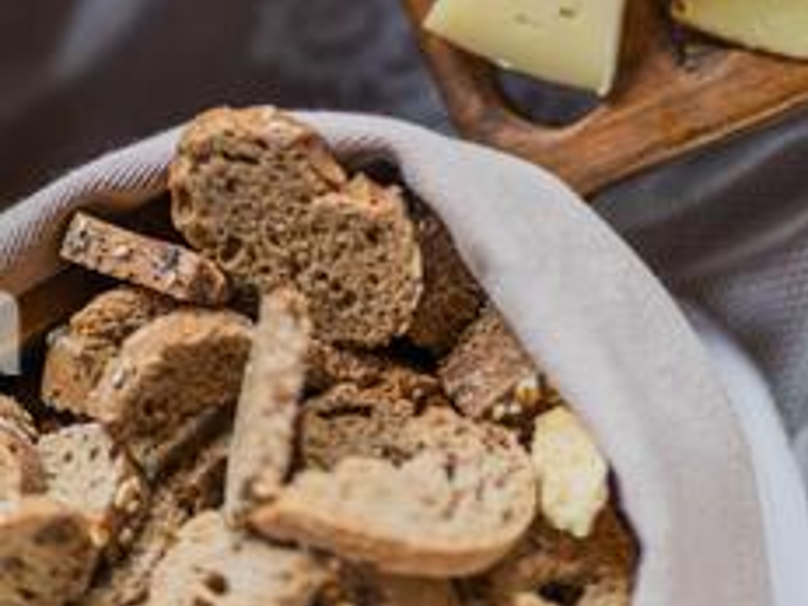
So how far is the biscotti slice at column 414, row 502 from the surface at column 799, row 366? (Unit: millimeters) 176 mm.
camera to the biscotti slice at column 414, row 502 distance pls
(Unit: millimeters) 674 mm.
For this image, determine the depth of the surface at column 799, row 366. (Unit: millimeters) 827 mm.
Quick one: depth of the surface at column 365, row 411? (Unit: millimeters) 711 mm.
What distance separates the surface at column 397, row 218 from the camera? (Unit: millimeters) 724 mm.
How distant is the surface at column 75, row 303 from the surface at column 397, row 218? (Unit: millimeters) 80 mm.
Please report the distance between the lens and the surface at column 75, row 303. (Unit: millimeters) 753 mm.
